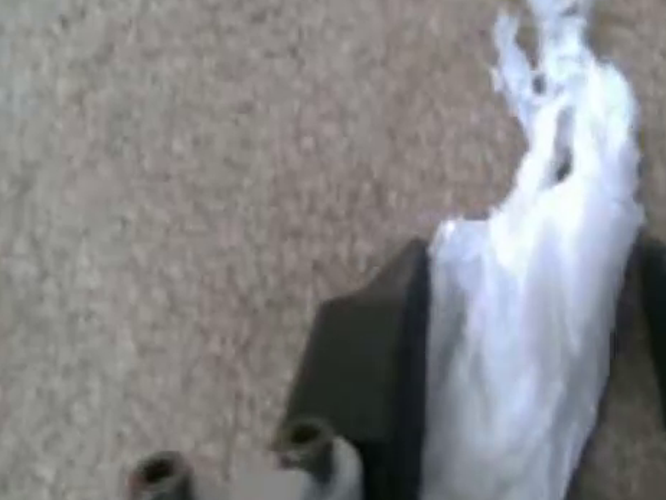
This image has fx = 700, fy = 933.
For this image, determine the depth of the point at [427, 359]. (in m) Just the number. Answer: 0.13
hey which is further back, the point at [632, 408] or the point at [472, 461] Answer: point at [632, 408]
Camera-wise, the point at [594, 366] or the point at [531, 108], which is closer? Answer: point at [594, 366]
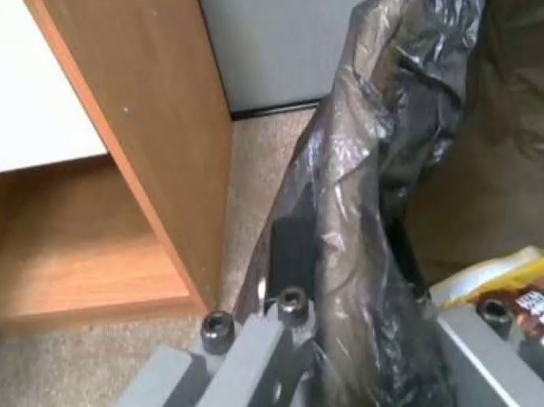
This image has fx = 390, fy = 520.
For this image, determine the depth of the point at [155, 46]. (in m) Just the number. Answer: 0.45
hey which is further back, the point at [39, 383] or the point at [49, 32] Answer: point at [39, 383]
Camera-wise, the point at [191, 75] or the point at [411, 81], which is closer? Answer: point at [411, 81]
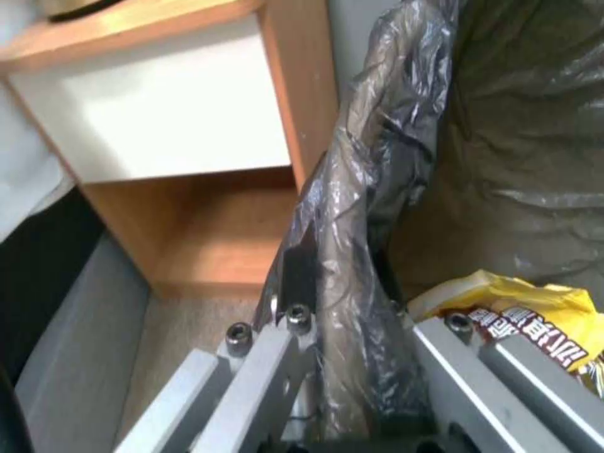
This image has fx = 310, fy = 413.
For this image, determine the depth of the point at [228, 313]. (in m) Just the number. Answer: 0.67
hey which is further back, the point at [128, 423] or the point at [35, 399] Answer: point at [128, 423]
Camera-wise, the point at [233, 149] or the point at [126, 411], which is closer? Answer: point at [233, 149]
